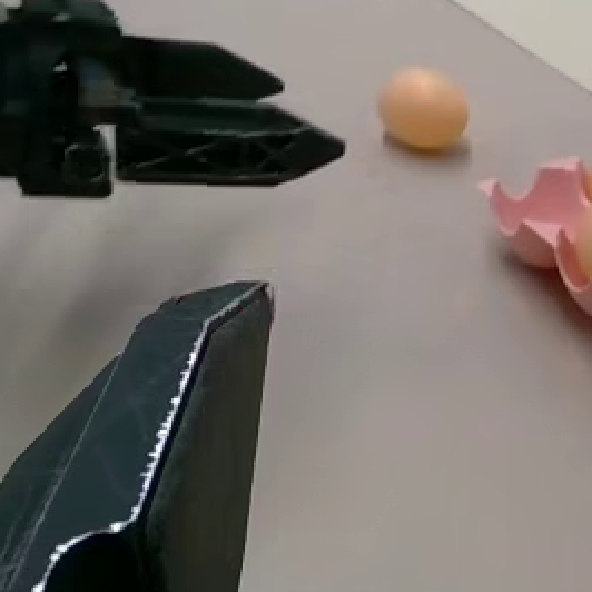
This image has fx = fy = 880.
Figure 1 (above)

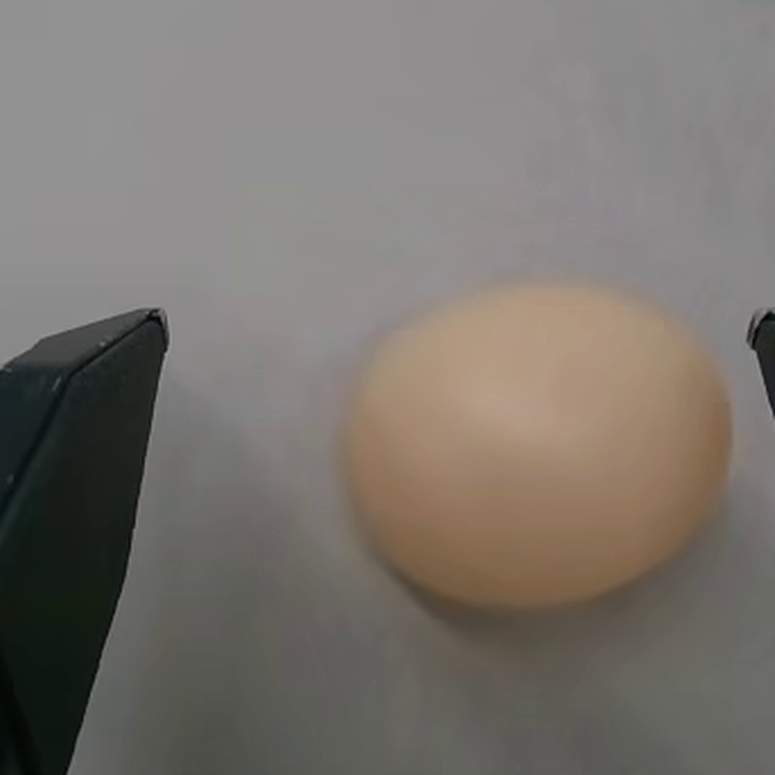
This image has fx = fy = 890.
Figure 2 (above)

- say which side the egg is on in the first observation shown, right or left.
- Right
